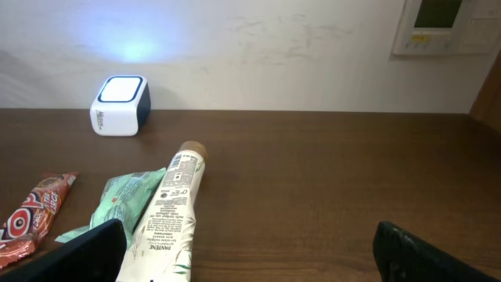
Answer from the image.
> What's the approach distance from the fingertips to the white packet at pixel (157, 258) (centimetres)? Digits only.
10.3
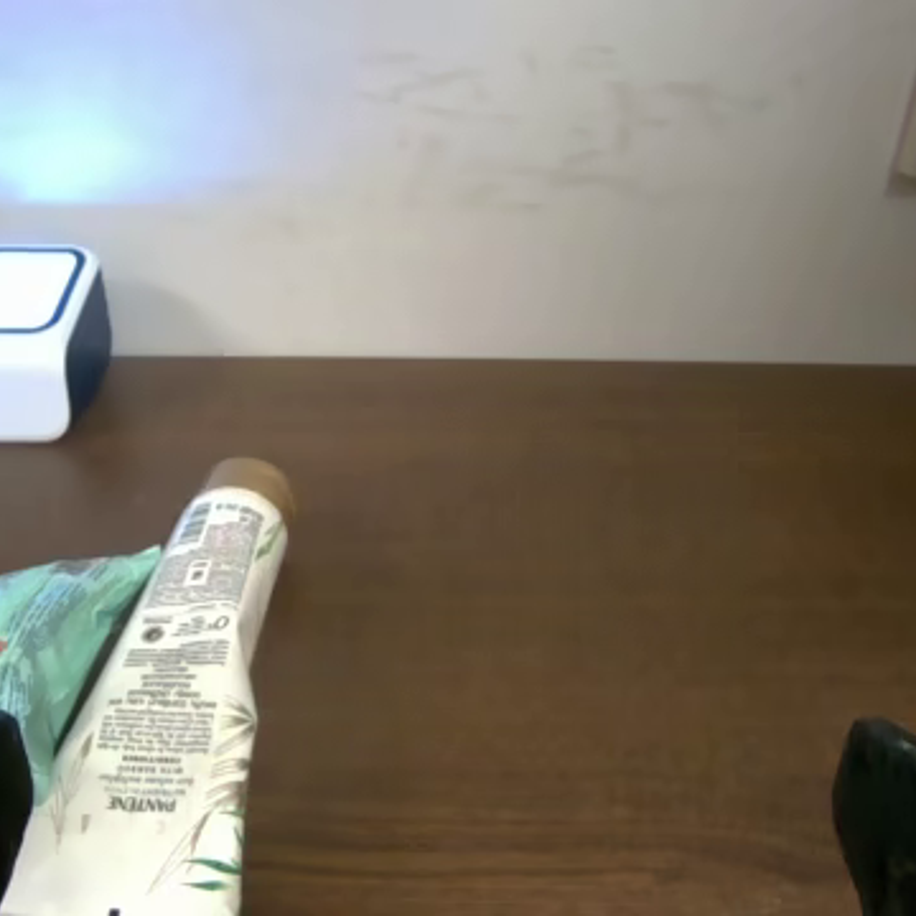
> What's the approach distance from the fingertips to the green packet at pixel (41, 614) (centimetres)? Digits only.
17.2
